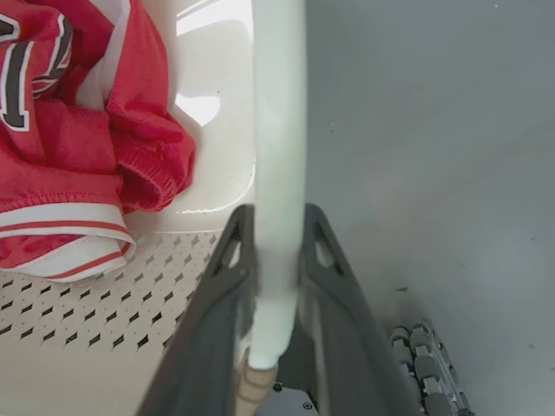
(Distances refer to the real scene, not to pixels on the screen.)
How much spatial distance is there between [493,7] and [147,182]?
0.354 metres

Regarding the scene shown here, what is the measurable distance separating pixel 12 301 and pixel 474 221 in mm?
421

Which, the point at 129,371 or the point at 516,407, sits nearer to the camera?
the point at 129,371

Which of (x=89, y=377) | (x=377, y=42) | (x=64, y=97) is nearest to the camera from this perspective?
(x=89, y=377)

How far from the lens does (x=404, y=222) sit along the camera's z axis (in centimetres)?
45.7

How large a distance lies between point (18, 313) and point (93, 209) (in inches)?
2.72

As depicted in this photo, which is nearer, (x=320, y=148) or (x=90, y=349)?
(x=90, y=349)

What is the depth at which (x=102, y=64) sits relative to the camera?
227 millimetres

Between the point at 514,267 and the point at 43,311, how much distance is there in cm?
44.7

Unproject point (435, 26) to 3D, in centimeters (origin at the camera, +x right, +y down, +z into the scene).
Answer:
(15.3, -17.7, 39.1)

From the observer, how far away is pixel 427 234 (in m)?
0.456

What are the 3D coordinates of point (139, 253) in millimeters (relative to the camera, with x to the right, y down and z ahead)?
(-86, 28, 253)

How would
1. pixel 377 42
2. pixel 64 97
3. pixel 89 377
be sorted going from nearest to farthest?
pixel 89 377 → pixel 64 97 → pixel 377 42

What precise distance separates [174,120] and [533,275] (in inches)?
16.19

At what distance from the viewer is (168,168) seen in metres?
0.252

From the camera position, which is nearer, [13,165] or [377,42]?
[13,165]

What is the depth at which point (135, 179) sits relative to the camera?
252mm

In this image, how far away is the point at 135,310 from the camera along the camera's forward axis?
0.220 meters

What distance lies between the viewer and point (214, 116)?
260 millimetres

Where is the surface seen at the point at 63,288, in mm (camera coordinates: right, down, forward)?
(-122, 46, 231)

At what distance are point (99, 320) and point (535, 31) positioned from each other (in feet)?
1.428

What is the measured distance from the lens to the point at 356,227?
471 millimetres

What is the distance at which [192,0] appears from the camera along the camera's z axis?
0.240 meters
